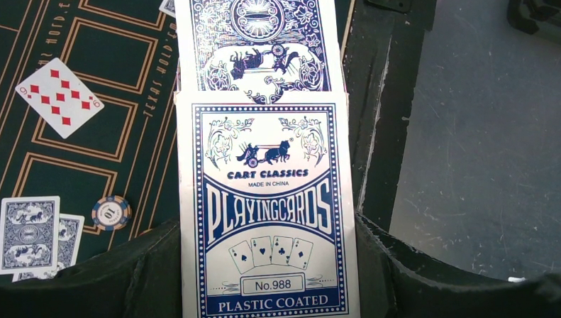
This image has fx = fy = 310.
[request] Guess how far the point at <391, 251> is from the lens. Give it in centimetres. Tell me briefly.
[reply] The point at <391, 251> sits 8.8 centimetres from the camera.
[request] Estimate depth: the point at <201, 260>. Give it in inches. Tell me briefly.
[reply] The distance between the lens and the point at <201, 260> is 4.2 inches.
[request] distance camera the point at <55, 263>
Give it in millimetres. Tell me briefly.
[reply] From the lens, the point at <55, 263> is about 367 millimetres away.
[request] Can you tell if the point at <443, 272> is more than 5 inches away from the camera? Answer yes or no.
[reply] no
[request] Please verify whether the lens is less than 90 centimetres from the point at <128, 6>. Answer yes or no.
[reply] yes
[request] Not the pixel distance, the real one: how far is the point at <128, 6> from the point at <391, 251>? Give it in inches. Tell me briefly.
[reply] The distance of the point at <128, 6> from the point at <391, 251> is about 18.3 inches.
